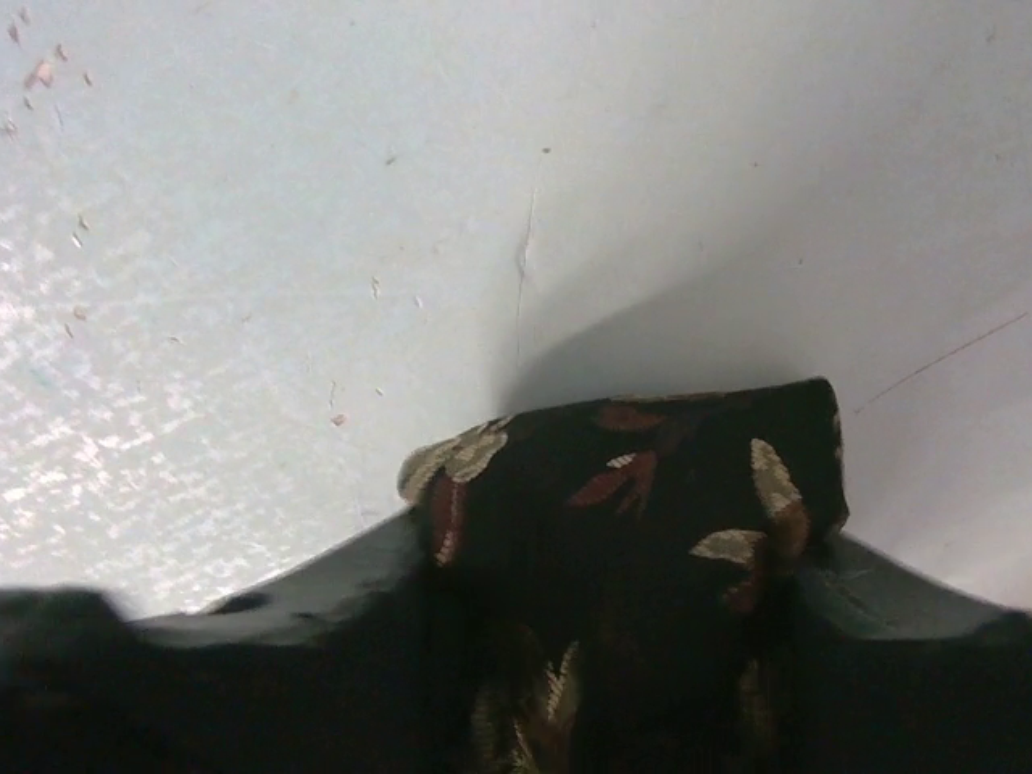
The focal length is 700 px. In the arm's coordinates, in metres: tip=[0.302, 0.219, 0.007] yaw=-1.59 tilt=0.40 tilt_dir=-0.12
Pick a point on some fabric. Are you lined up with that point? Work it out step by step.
Fabric: pixel (621, 515)
Spot straight below the gripper: (602, 471)
Gap right in the image ≈ 0.002 m
Gap up in the image ≈ 0.023 m (measured in the arm's xy plane; from this camera angle, the point appears below the landing spot)
Image right, in the arm's axes = (cos(yaw), sin(yaw)) = (cos(-1.59), sin(-1.59)) = (-0.019, -1.000)
Image up, in the arm's axes = (-sin(yaw), cos(yaw)) = (1.000, -0.019)
Move = gap right × image right + gap up × image up = 0.002 × (-0.019, -1.000) + 0.023 × (1.000, -0.019) = (0.023, -0.002) m
New position = tip + move = (0.302, 0.219) + (0.023, -0.002) = (0.325, 0.217) m
Distance to move = √(0.023² + (-0.002)²) = 0.023 m
Lined up (within 0.02 m)? 0.023 ≥ 0.02, so no
